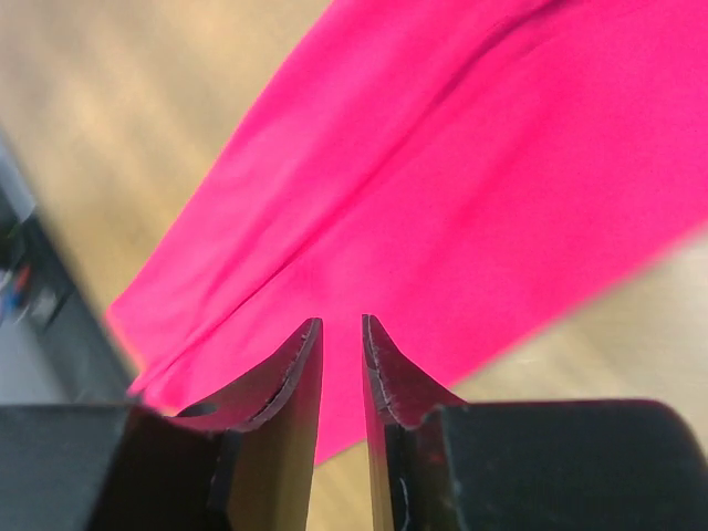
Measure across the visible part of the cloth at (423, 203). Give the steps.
Real size: about 21.0 cm
Edges: (315, 25), (511, 347)
Apparent size = sqrt((511 - 315)^2 + (347 - 25)^2) = 377 px
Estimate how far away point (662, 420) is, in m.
0.034
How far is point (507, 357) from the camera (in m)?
0.227
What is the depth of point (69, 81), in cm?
39.2
